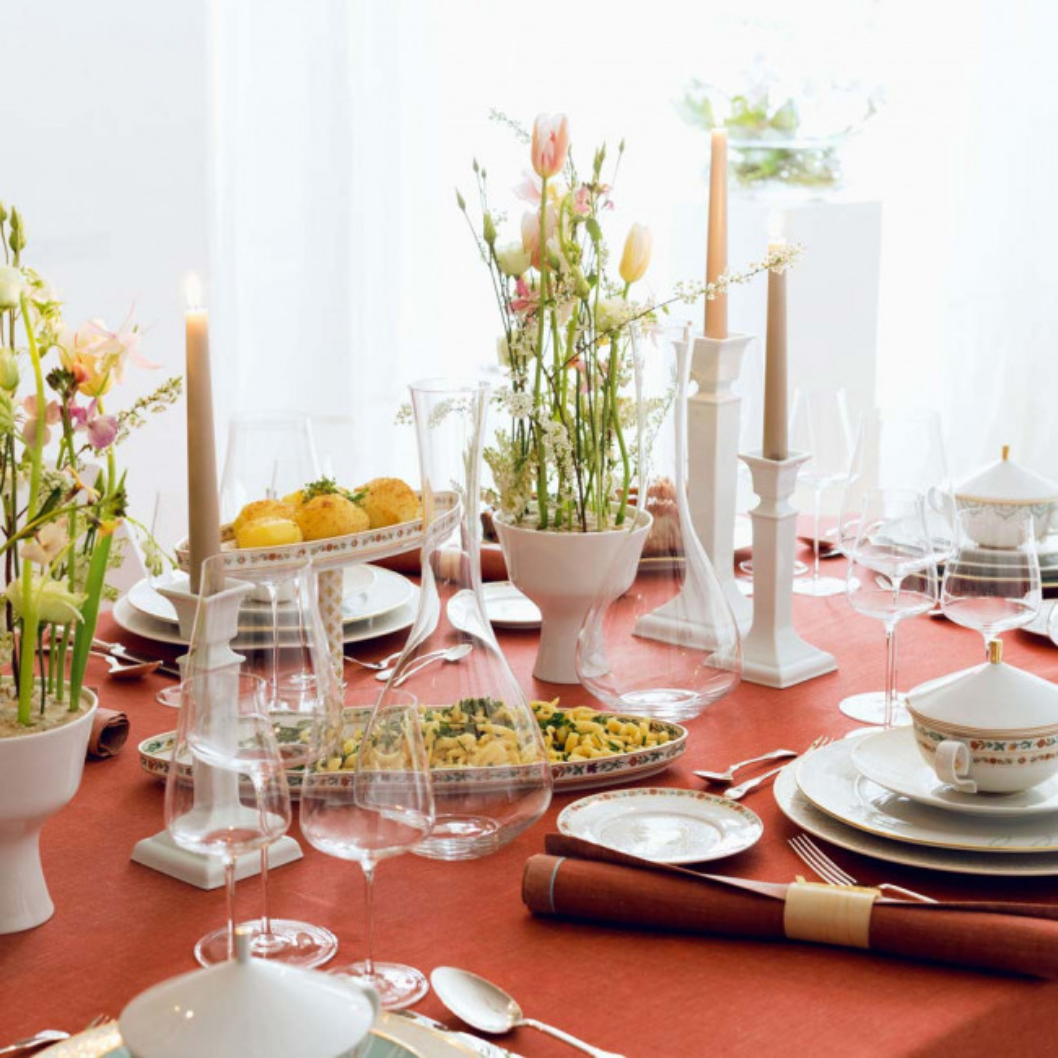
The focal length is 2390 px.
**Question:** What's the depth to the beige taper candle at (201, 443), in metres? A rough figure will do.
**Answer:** The distance between the lens and the beige taper candle at (201, 443) is 1.44 metres.

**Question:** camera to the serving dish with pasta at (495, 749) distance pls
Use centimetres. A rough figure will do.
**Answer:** The estimated depth of the serving dish with pasta at (495, 749) from the camera is 151 centimetres.

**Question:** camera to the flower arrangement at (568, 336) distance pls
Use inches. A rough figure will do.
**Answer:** From the viewpoint of this photo, the flower arrangement at (568, 336) is 71 inches away.

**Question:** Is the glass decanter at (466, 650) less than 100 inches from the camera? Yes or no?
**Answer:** Yes

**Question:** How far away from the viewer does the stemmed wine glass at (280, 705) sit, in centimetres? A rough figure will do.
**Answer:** The camera sees the stemmed wine glass at (280, 705) at a depth of 145 centimetres.

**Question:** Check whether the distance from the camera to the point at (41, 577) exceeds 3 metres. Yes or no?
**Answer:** No

